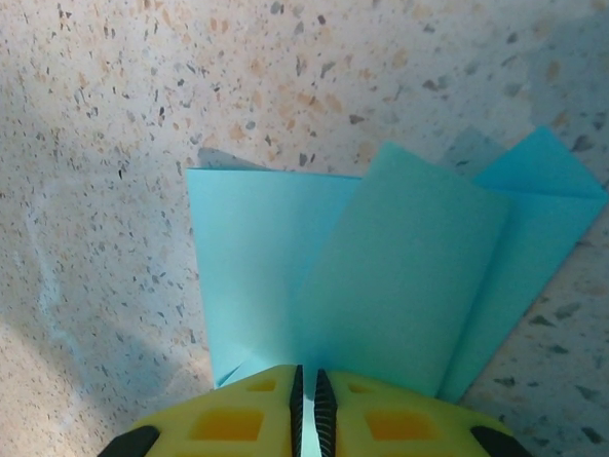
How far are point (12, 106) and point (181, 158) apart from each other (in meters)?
0.09

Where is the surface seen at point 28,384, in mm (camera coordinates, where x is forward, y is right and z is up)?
(228, -158, -90)

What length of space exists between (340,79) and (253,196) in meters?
0.03

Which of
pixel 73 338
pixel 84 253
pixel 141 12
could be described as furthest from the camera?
pixel 73 338

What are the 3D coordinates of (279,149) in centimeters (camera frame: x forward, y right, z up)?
(8.3, -0.5, 1.6)

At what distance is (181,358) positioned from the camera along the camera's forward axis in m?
0.13

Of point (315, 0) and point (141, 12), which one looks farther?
point (141, 12)

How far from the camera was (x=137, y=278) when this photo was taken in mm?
129

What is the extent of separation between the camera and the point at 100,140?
0.396 feet

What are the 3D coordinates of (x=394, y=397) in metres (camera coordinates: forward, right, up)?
(0.071, 0.016, -0.030)

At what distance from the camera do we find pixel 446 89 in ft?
0.20

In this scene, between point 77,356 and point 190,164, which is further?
point 77,356

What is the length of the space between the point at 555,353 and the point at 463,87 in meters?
0.04

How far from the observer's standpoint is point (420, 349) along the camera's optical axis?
7.5 cm

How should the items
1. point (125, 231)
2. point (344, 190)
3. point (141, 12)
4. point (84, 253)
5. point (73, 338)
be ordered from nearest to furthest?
point (344, 190), point (141, 12), point (125, 231), point (84, 253), point (73, 338)

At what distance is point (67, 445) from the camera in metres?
0.22

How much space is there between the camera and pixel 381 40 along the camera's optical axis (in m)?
0.07

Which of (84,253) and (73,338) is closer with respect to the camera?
(84,253)

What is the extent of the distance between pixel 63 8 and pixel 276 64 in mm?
79

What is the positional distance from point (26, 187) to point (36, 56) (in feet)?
0.18

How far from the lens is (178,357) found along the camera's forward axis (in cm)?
12.7

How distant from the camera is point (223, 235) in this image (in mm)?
100
